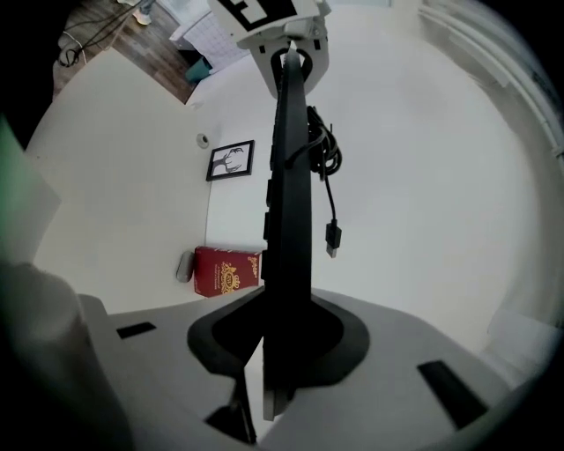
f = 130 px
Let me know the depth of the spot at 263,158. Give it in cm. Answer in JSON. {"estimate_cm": 46.6}
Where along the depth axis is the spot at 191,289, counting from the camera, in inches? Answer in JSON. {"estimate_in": 16.3}
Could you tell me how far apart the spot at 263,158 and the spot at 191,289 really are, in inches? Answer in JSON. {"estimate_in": 22.1}
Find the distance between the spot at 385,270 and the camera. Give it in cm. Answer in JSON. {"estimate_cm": 30.6}
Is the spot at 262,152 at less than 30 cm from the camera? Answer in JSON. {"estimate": false}
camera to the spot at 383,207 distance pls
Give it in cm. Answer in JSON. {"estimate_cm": 32.8}
